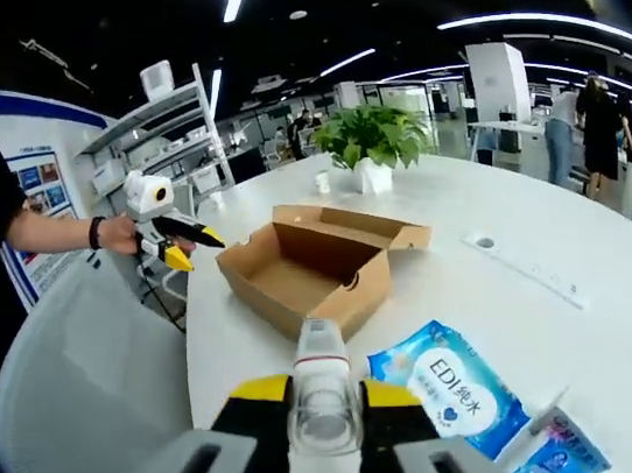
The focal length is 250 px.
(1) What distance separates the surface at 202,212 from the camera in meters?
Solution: Roughly 1.26 meters.
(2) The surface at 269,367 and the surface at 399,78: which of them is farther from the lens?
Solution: The surface at 399,78 is more distant.
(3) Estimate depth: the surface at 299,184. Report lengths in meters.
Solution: Estimated at 1.15 meters.
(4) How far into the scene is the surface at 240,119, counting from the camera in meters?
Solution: I'd say 5.61 meters.
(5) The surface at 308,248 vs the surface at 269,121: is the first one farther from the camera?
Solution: no
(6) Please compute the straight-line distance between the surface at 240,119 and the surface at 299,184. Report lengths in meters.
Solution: approx 5.58 meters
